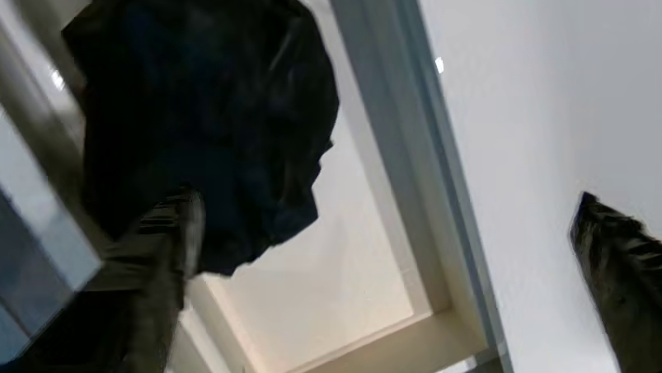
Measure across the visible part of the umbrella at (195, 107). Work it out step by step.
Real size ≈ 14.5 cm
Endpoints: (82, 107), (338, 107)
Size in the image = 338 − 82 = 256 px
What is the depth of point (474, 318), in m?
0.420
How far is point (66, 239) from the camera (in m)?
0.244
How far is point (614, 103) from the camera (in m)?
0.284
